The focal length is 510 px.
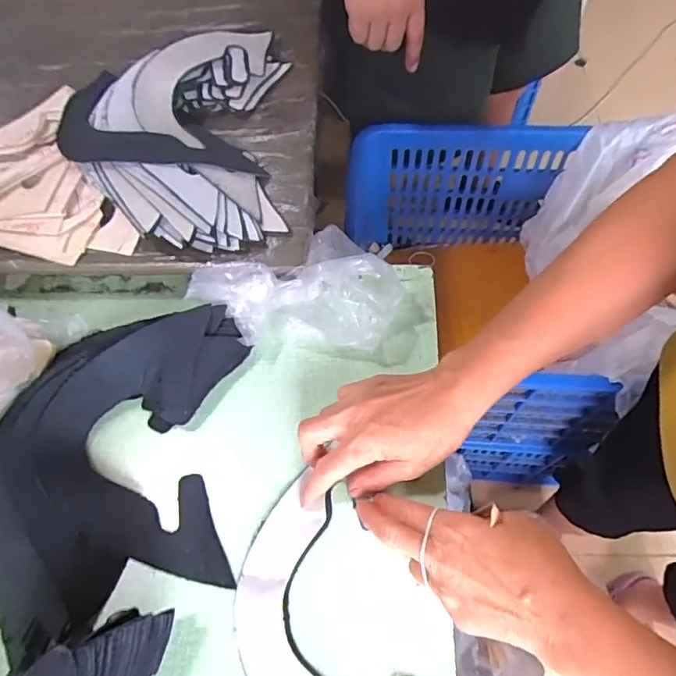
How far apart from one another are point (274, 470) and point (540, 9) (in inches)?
28.90

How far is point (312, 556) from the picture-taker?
0.382m

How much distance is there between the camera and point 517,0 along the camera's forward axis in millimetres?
696

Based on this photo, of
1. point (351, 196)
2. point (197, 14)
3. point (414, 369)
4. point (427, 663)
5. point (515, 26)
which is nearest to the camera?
point (427, 663)

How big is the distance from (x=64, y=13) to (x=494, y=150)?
0.610m

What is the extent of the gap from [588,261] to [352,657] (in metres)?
0.314

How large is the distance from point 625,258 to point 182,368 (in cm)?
34.4

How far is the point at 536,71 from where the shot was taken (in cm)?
87.4

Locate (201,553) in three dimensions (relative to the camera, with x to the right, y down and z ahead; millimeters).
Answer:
(-104, 165, 389)

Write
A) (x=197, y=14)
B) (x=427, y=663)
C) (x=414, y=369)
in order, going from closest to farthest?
(x=427, y=663), (x=414, y=369), (x=197, y=14)

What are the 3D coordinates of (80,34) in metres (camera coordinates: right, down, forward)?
(-0.320, -0.377, 0.634)

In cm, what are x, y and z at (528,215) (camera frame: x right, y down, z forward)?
(33.9, -21.9, 90.9)

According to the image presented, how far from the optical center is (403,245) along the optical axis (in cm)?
102.2

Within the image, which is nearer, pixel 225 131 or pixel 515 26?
pixel 225 131

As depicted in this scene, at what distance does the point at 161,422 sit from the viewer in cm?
42.8

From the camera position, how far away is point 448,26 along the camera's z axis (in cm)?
68.0

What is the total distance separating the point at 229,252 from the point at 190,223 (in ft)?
0.130

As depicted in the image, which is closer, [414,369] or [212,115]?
[414,369]

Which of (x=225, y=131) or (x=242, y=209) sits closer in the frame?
(x=242, y=209)

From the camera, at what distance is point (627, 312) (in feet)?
1.137

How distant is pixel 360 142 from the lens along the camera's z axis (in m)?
0.779

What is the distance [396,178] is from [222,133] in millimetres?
404

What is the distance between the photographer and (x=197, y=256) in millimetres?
446
